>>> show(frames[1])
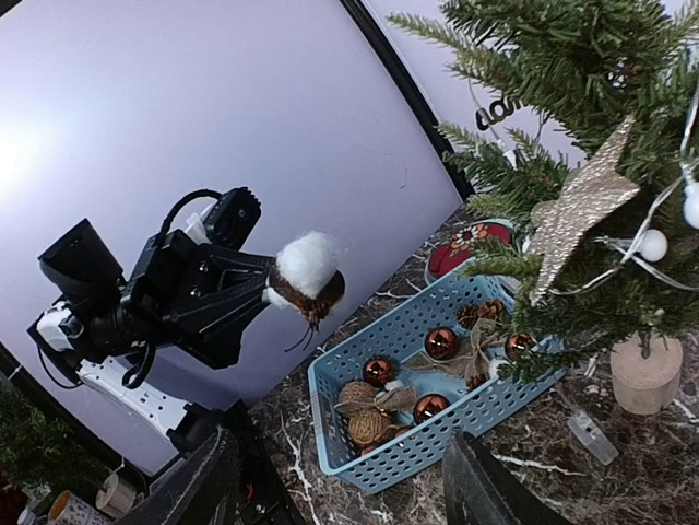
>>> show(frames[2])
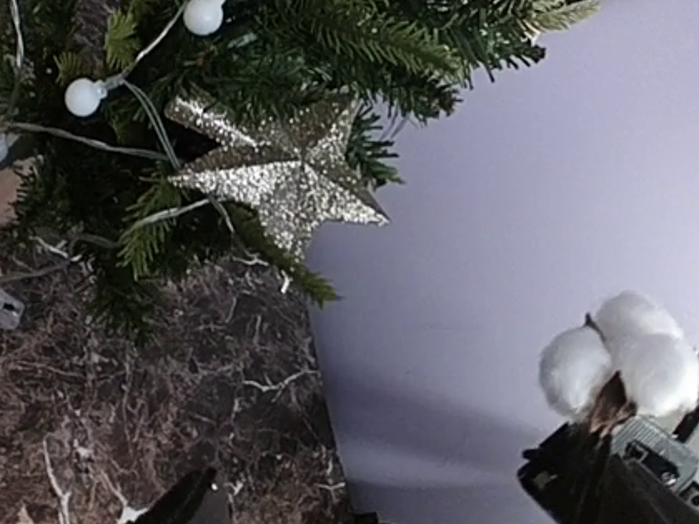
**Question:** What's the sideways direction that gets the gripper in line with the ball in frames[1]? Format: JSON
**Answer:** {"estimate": "right"}

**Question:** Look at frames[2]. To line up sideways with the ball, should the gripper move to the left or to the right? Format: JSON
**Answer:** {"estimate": "left"}

